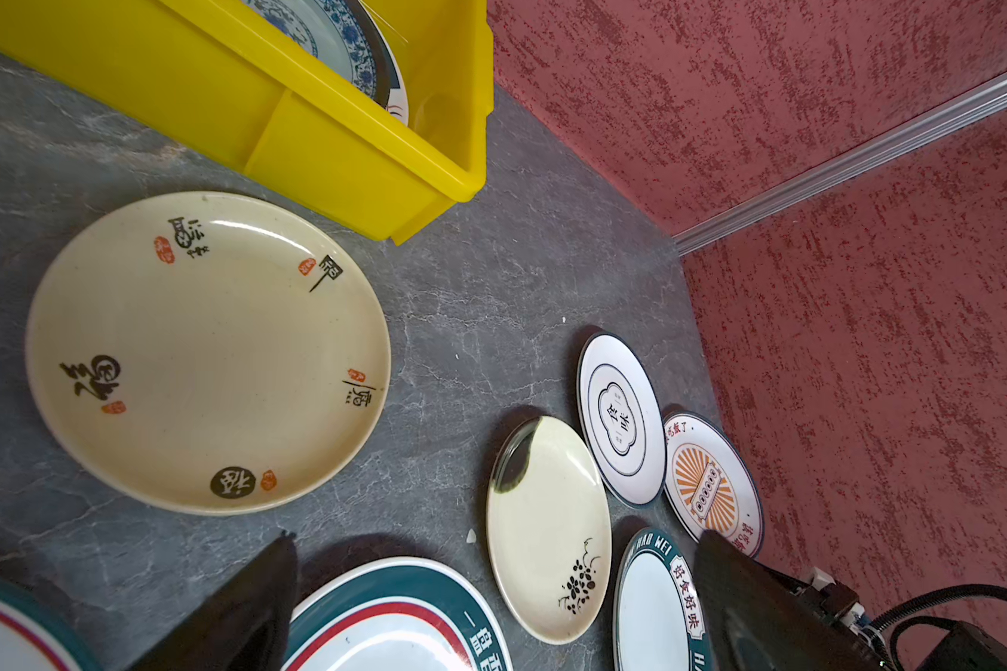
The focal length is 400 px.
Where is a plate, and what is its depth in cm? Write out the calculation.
Location: (208, 341)
Edges: (186, 512), (229, 194)
Span in the image = √((229 - 186)² + (512 - 194)²) = 321 px
Actual span ≈ 14.5 cm
Depth = focal length × actual span / span in the image = 400 × 14.5 / 321 = 18.1 cm
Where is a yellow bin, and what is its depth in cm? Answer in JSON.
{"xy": [152, 40], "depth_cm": 16.9}
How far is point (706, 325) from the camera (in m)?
0.851
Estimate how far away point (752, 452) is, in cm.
74.6
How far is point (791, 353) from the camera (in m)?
0.734
